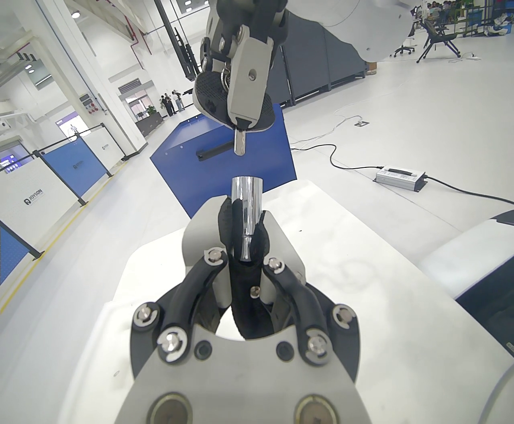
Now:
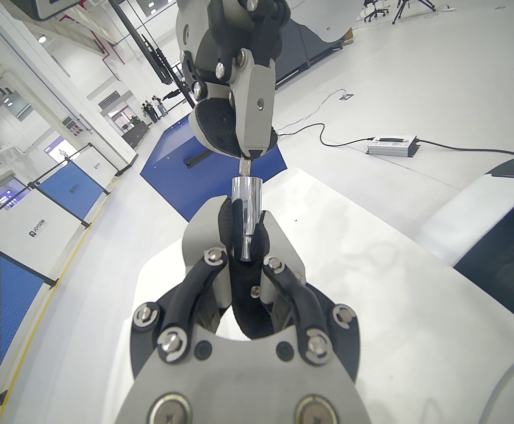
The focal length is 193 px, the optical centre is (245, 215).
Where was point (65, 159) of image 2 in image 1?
[74, 134]
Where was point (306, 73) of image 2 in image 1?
[326, 95]
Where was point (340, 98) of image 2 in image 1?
[355, 124]
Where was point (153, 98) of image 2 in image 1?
[173, 92]
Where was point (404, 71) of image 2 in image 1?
[422, 109]
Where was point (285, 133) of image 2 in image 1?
[297, 147]
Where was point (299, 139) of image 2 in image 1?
[310, 156]
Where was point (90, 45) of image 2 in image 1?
[122, 29]
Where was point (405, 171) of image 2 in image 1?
[409, 204]
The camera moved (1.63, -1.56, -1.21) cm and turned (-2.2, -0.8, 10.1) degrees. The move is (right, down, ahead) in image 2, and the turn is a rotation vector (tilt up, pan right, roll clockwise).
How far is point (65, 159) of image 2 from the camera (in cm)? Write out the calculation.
Same point in image 1: (74, 134)
Lens distortion: too large to triangulate
Depth ~ 418.7 cm
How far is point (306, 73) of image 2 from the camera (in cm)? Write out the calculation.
Same point in image 1: (326, 95)
Lens distortion: too large to triangulate
Depth ~ 360.0 cm
